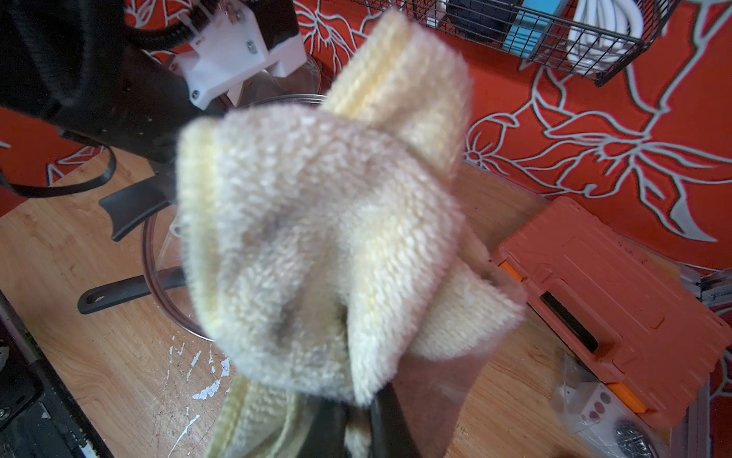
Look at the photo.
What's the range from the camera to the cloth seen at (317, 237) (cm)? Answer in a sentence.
That's 6.1cm.
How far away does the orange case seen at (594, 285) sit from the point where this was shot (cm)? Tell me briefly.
Looks like 37.9cm.
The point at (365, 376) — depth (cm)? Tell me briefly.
Estimated at 6.5cm.
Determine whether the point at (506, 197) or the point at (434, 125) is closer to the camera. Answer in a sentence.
The point at (434, 125) is closest.
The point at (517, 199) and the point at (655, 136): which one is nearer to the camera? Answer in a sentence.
It's the point at (655, 136).
